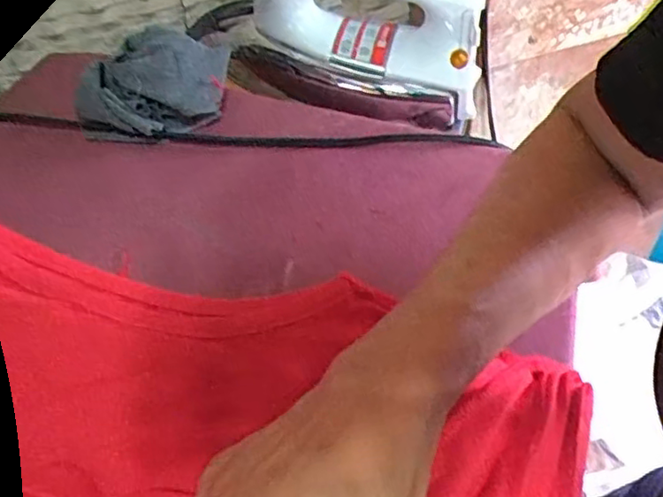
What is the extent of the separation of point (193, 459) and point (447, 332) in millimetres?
143

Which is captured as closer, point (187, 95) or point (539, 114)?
point (187, 95)

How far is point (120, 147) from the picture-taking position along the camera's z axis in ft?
1.564

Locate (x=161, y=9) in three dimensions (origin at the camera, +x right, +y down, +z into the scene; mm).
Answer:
(-171, -241, 648)

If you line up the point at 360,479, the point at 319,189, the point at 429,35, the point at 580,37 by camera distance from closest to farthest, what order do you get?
the point at 360,479
the point at 319,189
the point at 429,35
the point at 580,37

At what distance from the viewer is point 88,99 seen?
1.553 feet

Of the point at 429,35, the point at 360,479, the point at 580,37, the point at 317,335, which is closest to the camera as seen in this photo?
the point at 360,479

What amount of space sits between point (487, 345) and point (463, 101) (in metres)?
0.318

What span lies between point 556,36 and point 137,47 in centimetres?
43.4

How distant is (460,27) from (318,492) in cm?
41.3

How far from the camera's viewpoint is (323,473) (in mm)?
218

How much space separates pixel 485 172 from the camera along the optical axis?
47.9cm

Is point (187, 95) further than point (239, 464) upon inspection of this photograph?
Yes

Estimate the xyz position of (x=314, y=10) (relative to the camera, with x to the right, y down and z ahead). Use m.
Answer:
(-0.014, -0.197, 0.532)

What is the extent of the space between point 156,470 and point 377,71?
14.30 inches

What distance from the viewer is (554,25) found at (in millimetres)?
666

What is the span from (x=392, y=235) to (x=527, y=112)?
373 millimetres

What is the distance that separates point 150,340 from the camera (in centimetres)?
34.9

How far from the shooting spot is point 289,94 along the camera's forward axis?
0.580 meters

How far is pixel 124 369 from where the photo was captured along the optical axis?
340 millimetres

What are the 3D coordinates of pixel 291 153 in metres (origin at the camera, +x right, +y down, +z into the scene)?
(-0.030, -0.071, 0.481)

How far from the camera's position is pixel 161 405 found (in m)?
0.330

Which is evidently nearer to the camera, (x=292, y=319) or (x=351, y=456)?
(x=351, y=456)
